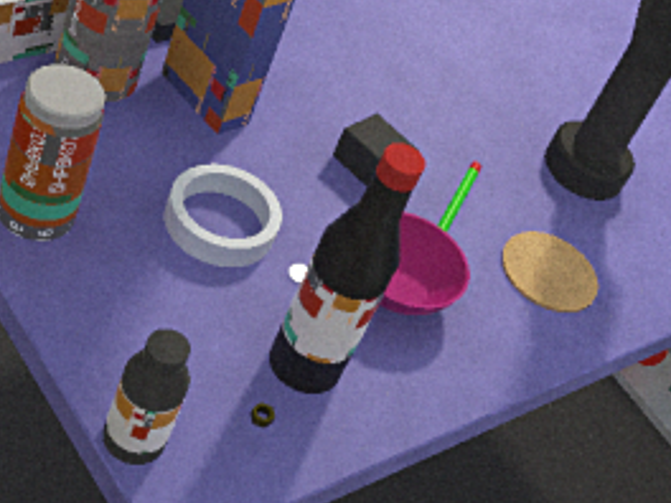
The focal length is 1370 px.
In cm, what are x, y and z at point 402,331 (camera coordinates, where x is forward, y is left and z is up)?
(115.1, -5.6, -6.6)

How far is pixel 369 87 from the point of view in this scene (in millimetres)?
1361

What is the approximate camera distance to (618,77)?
1.279 m

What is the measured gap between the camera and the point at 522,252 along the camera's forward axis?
126.0 centimetres

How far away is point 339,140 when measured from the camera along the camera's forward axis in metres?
1.258

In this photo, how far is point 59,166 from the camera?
1027 mm

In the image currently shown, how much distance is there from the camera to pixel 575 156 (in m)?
1.333

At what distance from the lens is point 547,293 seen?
1.234m

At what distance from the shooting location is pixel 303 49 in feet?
4.491

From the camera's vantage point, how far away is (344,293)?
3.252 feet
